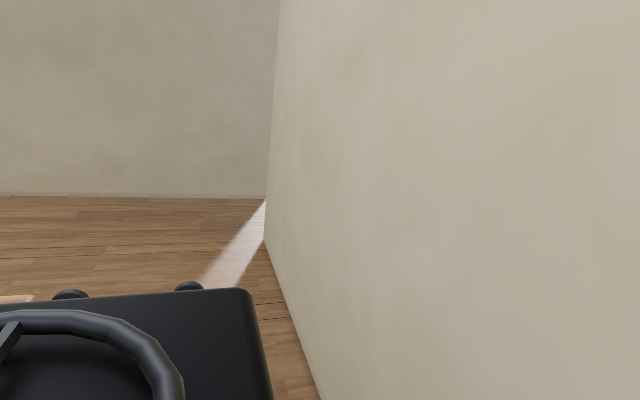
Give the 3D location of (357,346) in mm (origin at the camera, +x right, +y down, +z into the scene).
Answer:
(123, 479, 1092)

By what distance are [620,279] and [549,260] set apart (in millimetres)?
89

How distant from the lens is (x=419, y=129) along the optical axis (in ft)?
2.594

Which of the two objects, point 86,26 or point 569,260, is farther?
point 86,26

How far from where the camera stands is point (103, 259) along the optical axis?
2.237 m

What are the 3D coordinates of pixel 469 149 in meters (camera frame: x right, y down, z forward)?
(0.287, -0.097, 0.641)

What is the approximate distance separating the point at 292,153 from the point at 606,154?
1.604m

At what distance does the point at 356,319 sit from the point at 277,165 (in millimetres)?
1430

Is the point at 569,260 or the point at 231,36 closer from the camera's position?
the point at 569,260

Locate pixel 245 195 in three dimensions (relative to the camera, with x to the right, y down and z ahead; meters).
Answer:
(-0.833, -0.050, 3.732)

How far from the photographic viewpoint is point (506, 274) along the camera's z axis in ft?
1.836

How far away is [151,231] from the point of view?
2709mm

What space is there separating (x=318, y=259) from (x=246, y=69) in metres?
2.515

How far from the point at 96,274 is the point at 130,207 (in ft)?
3.903

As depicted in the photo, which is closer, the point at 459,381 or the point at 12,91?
the point at 459,381

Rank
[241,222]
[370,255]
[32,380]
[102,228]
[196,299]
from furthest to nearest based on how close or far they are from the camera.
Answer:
1. [241,222]
2. [102,228]
3. [370,255]
4. [196,299]
5. [32,380]

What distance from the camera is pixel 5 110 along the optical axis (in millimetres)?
2837

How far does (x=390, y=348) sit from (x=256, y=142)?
9.814 ft

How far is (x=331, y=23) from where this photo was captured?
1.352 meters

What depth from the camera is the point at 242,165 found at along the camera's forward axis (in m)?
3.611

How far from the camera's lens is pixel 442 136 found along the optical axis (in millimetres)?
714

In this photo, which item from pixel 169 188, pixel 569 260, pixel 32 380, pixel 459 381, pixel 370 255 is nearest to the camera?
pixel 32 380

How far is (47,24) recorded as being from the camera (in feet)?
8.984
